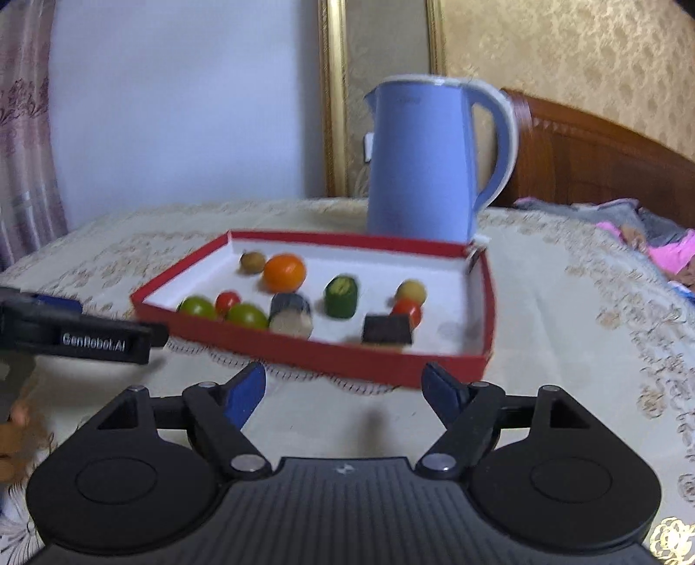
the blue kettle at [423, 175] depth estimate:
37.0 centimeters
the green chunk at [341, 293] depth estimate:
27.1 centimeters
the green chunk at [341, 293] width across:
2.9 centimeters
the blue kettle at [423, 175]–the green chunk at [341, 293] distance:
19.9 centimeters
